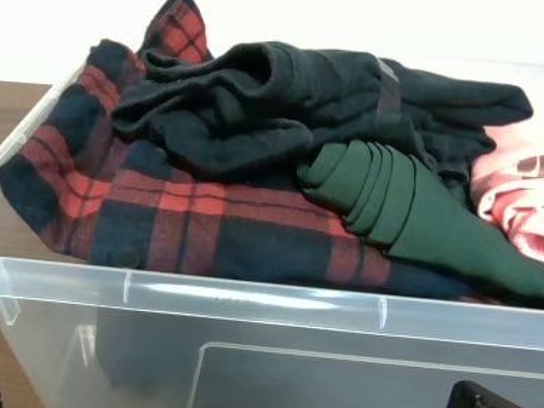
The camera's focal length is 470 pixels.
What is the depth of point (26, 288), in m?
0.144
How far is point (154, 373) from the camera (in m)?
0.192
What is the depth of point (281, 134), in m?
0.206
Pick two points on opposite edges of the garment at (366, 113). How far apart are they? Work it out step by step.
Physical size ~ 21.9 cm
Opposite edges: (116, 109), (529, 116)
Size in pixels = sqrt((529 - 116)**2 + (116 - 109)**2) = 413 px
